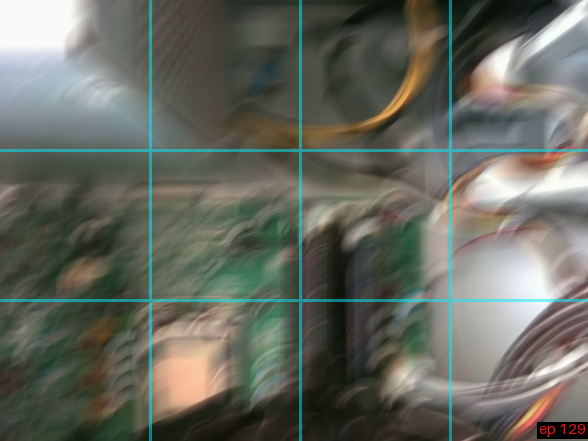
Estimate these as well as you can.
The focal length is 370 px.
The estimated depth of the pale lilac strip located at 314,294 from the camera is 6.3 inches.
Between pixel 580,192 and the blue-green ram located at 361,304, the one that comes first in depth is pixel 580,192.
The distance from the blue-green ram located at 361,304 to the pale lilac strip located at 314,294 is 0.9 inches.
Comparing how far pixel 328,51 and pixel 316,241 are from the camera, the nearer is pixel 316,241.
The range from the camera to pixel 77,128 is 3.2 inches.
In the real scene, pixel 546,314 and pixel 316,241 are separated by 3.8 inches, point to point.
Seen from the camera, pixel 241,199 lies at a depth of 7.7 inches.
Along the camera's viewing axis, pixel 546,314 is 5.5 inches out.
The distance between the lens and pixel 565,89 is 6.2 inches.
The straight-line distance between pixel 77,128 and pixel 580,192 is 5.1 inches.
